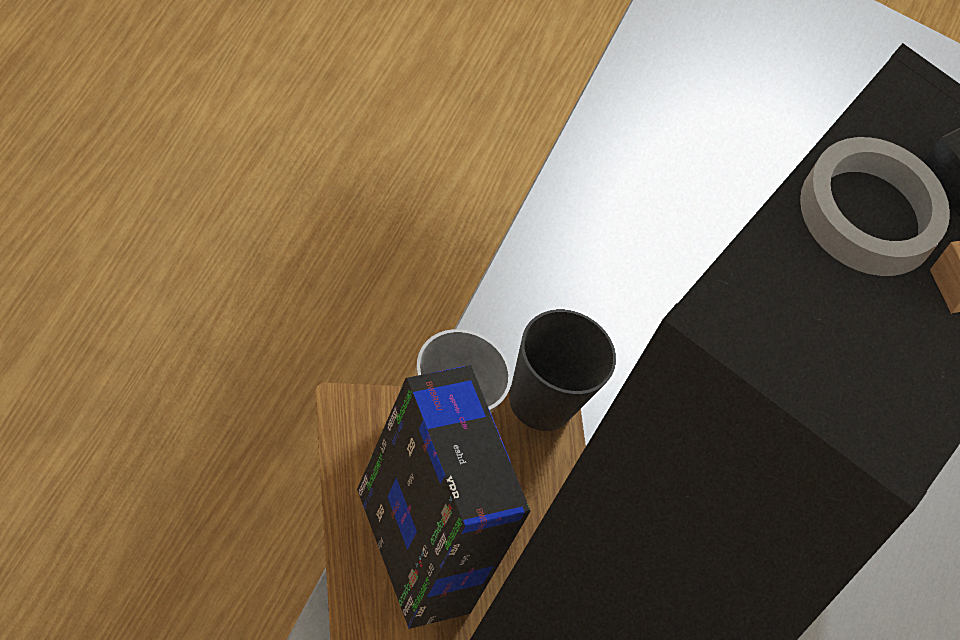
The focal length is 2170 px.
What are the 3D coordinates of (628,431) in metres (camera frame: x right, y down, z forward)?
(0.105, 0.079, 1.535)

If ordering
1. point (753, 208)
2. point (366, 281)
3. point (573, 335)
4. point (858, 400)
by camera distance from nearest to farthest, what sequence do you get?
1. point (858, 400)
2. point (573, 335)
3. point (753, 208)
4. point (366, 281)

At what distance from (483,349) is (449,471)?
0.783 feet

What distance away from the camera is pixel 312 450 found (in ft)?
9.22

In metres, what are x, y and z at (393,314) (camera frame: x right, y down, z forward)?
(-0.118, -0.007, 2.954)

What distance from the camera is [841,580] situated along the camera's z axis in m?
1.50

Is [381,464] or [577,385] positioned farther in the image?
[577,385]

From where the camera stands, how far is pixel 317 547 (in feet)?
8.98

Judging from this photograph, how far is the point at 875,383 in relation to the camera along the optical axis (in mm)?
1450

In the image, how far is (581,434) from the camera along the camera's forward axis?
6.793 feet

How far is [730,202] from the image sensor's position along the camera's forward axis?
2.27 m

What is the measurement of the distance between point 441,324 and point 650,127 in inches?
28.92

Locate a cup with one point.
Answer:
(563, 364)

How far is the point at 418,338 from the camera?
9.657 ft

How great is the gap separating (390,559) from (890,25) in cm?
95.1

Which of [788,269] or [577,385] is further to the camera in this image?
[577,385]

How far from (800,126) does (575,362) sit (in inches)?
18.21

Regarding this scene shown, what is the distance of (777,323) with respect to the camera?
145.6 centimetres
